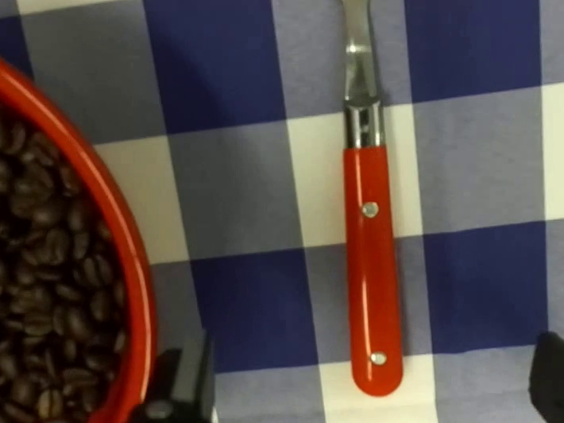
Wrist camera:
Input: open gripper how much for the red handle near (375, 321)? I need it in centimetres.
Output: I'd say 1.6 cm.
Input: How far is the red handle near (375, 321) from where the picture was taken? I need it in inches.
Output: Maybe 7.8 in.
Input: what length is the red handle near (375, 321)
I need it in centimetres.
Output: That's around 8.6 cm.
